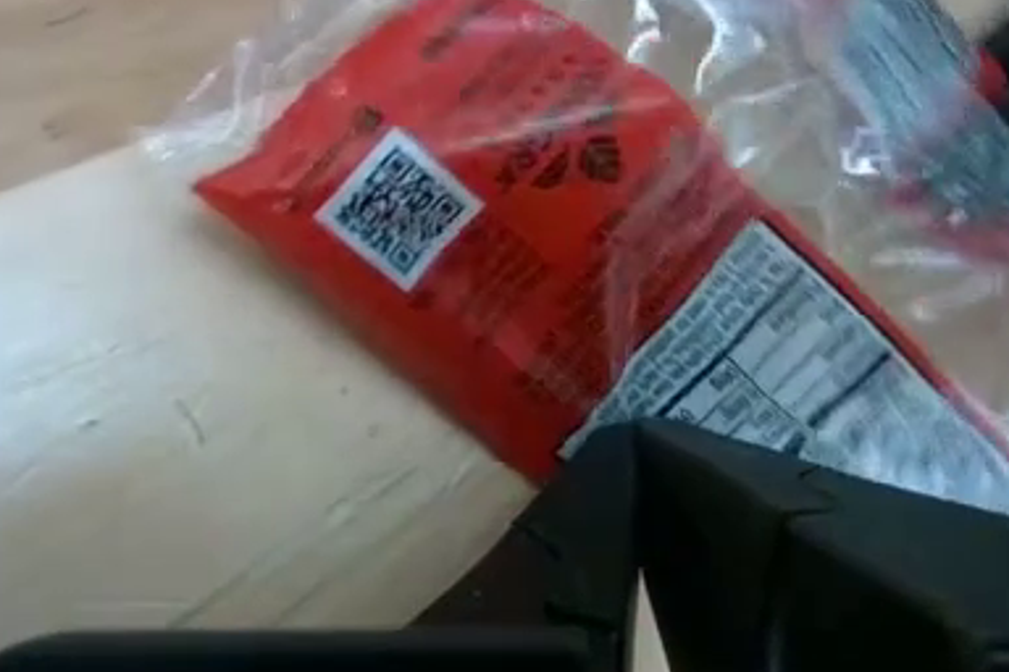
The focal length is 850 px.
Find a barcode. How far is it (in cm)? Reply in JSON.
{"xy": [400, 208], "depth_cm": 10.5}
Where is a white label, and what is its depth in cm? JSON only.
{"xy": [768, 366], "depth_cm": 11.8}
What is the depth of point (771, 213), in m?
0.122
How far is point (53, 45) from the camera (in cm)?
9.9
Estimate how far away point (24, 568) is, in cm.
8.3
